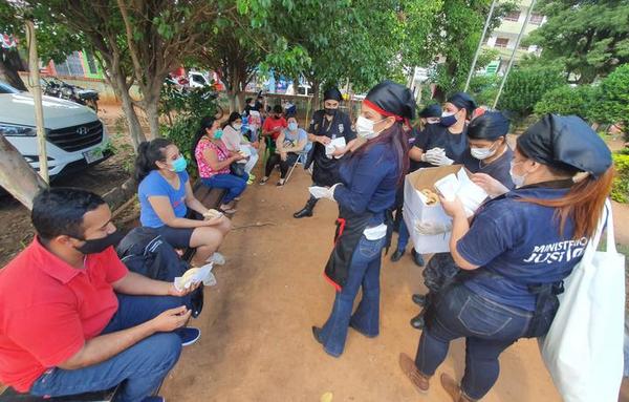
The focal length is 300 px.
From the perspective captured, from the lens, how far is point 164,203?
2623 millimetres

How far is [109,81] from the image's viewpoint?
4281 mm

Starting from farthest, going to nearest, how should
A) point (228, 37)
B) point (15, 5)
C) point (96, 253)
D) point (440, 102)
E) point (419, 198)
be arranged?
point (440, 102)
point (228, 37)
point (15, 5)
point (419, 198)
point (96, 253)

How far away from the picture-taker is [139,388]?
1651 millimetres

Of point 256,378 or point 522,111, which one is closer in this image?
point 256,378

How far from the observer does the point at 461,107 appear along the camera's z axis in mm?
3027

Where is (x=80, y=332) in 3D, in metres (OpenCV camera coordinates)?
(-1.13, 0.63, 1.43)

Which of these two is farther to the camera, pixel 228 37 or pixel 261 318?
pixel 228 37

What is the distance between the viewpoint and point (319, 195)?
2330mm

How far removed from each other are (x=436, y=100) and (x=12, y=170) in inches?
691

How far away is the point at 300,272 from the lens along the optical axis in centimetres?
343

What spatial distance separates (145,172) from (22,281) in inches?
61.1

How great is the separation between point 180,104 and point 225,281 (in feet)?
13.4

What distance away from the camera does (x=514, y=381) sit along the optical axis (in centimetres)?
238

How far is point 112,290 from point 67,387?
1.69 feet

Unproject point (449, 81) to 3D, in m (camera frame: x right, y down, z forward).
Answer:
(6.61, -5.87, 14.51)

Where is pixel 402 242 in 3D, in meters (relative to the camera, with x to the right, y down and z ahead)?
(1.09, 0.52, 3.69)

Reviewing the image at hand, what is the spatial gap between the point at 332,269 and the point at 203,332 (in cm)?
131

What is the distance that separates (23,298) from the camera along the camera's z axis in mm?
1249

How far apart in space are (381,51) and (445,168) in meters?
4.26

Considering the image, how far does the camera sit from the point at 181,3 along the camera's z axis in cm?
325

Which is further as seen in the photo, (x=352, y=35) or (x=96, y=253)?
(x=352, y=35)

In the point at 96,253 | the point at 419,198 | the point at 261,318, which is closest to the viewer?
the point at 96,253
